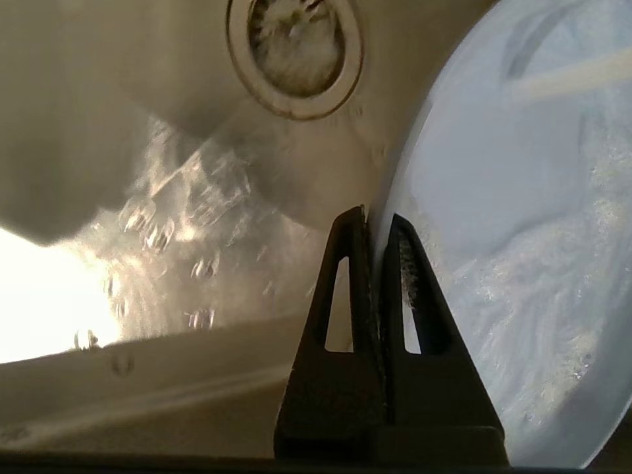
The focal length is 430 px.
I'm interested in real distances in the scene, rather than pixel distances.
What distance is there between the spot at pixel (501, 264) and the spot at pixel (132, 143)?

roughly 21.2 centimeters

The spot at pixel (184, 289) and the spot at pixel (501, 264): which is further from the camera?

the spot at pixel (184, 289)

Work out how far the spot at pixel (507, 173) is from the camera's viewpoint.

roughly 15.4 centimeters

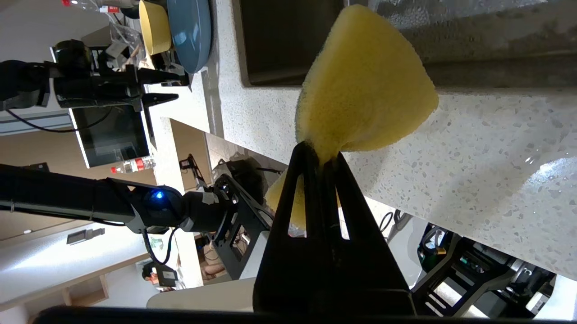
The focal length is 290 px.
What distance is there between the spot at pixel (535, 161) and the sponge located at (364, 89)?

roughly 12.2 centimeters

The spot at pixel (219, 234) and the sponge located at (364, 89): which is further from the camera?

the spot at pixel (219, 234)

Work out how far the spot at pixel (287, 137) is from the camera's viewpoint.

roughly 37.2 centimeters

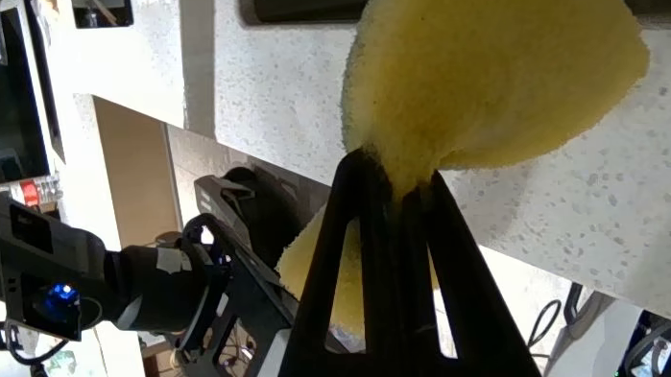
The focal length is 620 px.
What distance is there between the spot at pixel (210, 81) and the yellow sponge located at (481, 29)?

roughly 44.3 centimeters

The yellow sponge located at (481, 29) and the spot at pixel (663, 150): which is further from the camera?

the spot at pixel (663, 150)

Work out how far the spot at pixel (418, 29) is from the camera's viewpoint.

roughly 11.2 centimeters

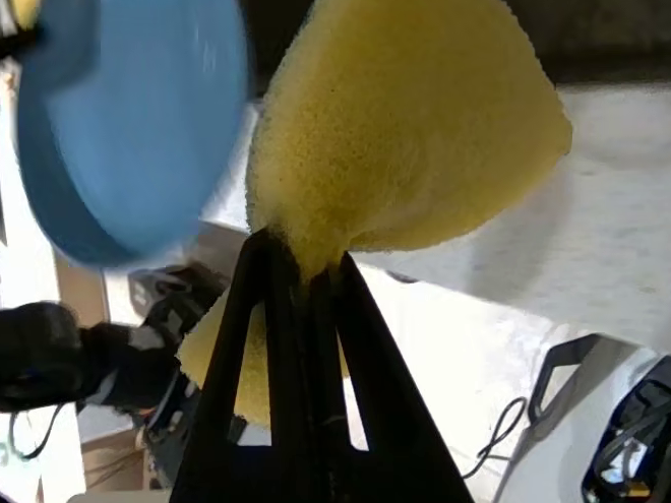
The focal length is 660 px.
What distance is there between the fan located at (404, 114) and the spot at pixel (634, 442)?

roughly 105.1 centimeters

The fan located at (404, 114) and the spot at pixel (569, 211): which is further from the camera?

the spot at pixel (569, 211)

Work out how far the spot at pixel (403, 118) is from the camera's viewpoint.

roughly 11.8 centimeters

